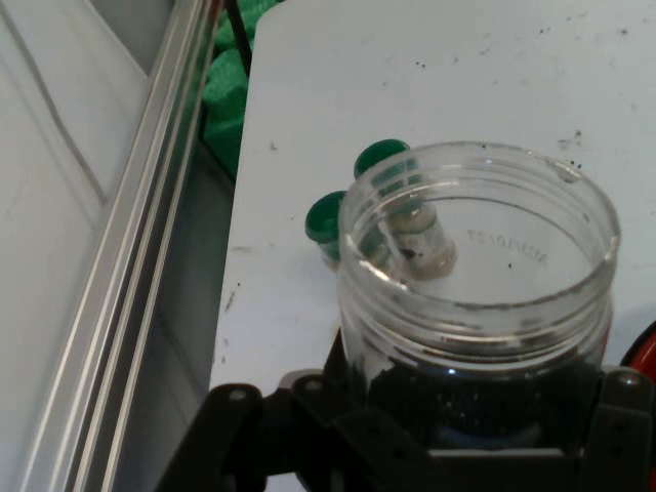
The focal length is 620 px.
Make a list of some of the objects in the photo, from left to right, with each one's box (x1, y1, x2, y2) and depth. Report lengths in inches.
- green capped vial: [305, 191, 345, 270], 13.8 in
- red and black object: [621, 322, 656, 492], 10.7 in

